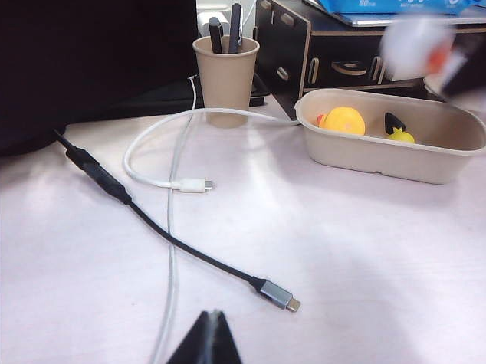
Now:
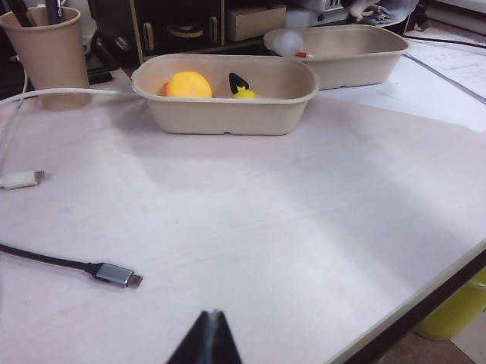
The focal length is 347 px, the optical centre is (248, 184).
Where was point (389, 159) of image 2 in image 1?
out of view
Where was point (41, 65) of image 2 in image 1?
[218, 87]
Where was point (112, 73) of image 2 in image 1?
[265, 98]
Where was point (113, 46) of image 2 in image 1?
[272, 74]
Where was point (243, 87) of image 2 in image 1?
[400, 129]
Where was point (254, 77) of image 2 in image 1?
[412, 121]
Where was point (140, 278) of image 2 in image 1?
[299, 304]
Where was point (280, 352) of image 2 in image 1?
out of view
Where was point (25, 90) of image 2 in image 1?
[195, 106]
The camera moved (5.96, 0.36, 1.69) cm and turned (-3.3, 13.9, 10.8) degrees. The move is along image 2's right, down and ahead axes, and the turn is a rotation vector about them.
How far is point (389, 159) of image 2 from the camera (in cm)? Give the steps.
In image 1: out of view, so can't triangulate
Estimated depth ≈ 34.2 cm
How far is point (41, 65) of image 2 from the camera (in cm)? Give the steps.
In image 1: (218, 87)
Lens distortion: small
Without the rotation = (218, 87) rotated by (3.3, -13.9, -10.8) degrees = (107, 75)
Shift in x = 107 − 41 = 66 px
Pixels from centre = 107 − 248 = -141 px
Depth = (focal length × move right − pixels from centre × move ahead) ÷ shift = (347 × 5.96 − (-141) × 1.69) ÷ 66 = (2068.12 − (-238.29)) ÷ 66 = 2306.41 ÷ 66 = 34.9 cm
